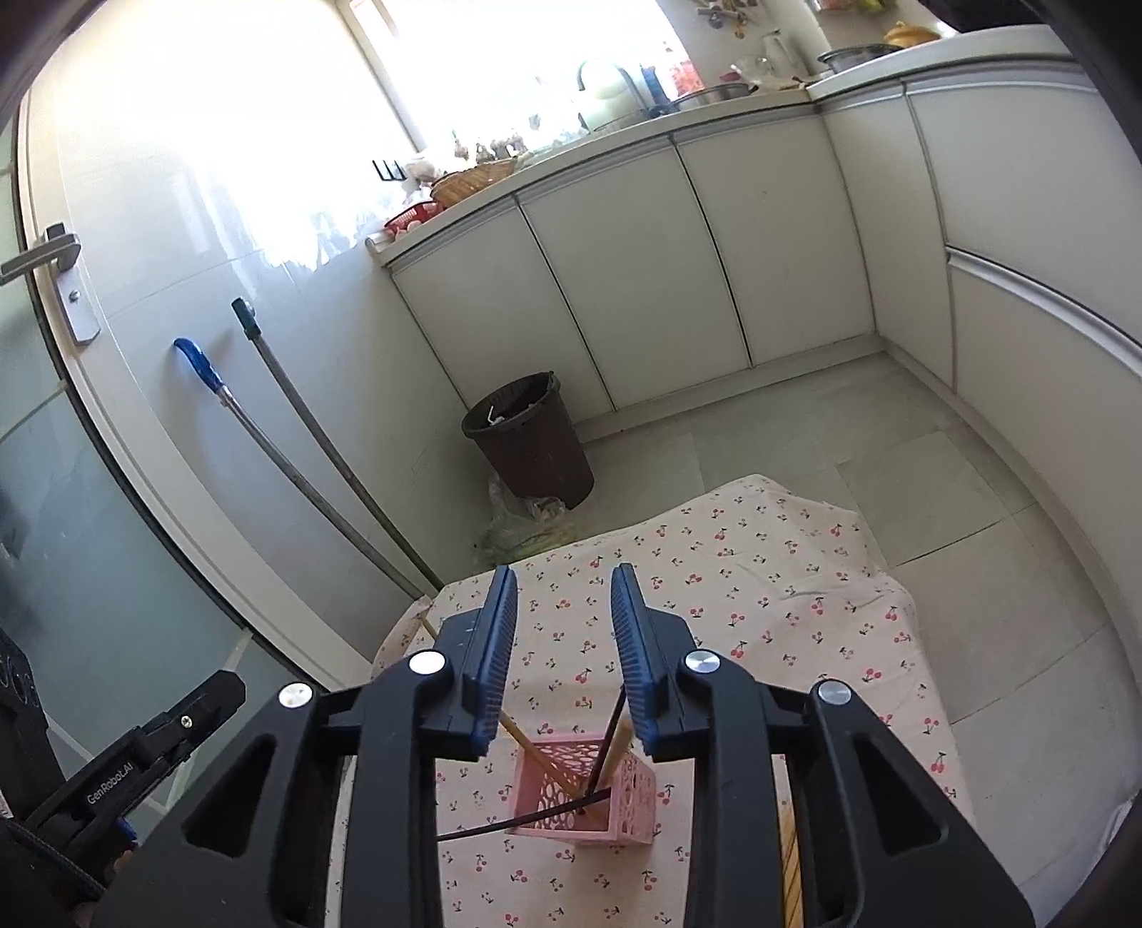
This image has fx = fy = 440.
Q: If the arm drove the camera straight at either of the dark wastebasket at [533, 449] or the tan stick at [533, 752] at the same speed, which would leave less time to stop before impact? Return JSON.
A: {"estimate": "the tan stick"}
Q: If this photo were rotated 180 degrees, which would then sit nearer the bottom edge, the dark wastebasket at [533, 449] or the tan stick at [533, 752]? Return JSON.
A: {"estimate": "the dark wastebasket"}
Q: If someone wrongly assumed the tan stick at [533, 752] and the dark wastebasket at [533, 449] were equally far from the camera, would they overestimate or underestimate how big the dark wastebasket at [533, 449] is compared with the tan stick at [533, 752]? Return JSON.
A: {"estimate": "underestimate"}
